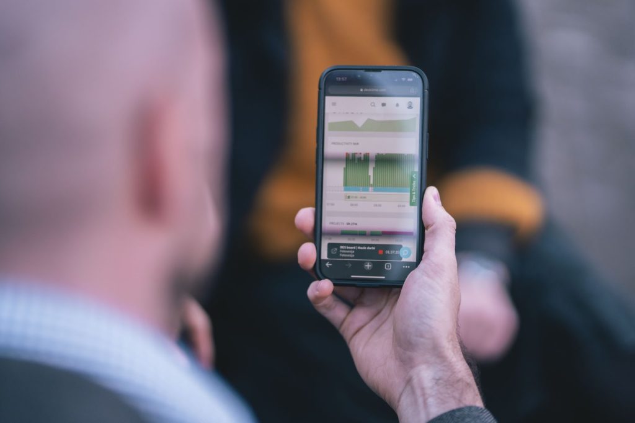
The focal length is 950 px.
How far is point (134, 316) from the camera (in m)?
0.482
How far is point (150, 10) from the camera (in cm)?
46.4
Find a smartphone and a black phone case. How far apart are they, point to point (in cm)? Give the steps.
Smartphone: at (370, 173), depth ≈ 63.6 cm
Black phone case: at (321, 167), depth ≈ 64.5 cm
Offset across the image ≈ 3.3 cm
Depth offset = 64.5 - 63.6 = 0.9 cm
Straight-line distance = √(offset across the image² + depth offset²) = √(3.3² + 0.9²) = 3.4 cm
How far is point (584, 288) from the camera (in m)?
0.843
